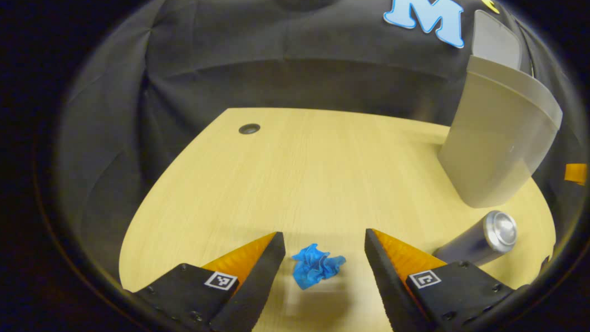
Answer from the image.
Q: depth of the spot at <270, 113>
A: 0.550 meters
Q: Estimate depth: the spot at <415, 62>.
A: 0.445 meters
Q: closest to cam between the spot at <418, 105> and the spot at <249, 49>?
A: the spot at <249, 49>
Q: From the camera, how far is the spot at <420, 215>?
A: 0.236 meters
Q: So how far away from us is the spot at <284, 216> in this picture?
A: 0.261 meters
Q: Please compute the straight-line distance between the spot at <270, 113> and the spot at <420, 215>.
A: 0.516 meters
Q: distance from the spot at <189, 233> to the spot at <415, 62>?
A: 0.858 meters
